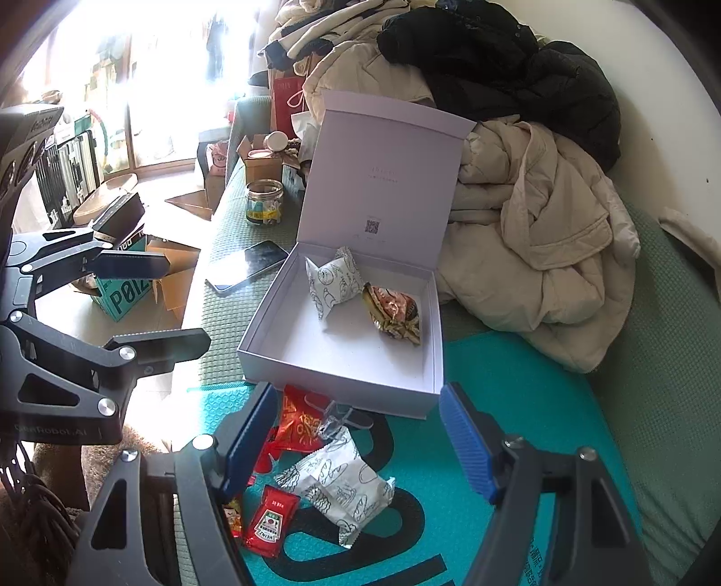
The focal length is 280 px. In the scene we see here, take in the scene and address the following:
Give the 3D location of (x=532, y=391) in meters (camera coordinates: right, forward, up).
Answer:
(0.279, 0.366, -0.126)

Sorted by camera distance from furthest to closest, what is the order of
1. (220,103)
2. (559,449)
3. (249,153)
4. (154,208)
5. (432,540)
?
(220,103) > (154,208) > (249,153) > (559,449) > (432,540)

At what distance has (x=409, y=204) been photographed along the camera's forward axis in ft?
1.296

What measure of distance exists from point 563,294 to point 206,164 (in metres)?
1.559

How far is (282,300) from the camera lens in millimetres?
401

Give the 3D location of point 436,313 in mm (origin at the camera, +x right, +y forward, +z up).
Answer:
(107, 367, -2)

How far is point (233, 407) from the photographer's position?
281mm

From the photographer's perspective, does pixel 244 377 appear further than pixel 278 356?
No

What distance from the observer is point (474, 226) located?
429 millimetres

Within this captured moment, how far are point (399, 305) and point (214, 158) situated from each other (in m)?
1.309

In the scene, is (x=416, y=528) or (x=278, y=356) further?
(x=278, y=356)

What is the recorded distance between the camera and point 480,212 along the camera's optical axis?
424mm

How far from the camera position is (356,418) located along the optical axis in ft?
0.977

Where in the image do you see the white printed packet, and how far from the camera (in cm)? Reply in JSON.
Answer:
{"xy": [341, 490], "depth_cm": 21.1}

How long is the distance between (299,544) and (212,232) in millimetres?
557

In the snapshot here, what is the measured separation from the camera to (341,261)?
393 mm

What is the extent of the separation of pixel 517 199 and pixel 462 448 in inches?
15.99

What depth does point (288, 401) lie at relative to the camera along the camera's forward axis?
279mm
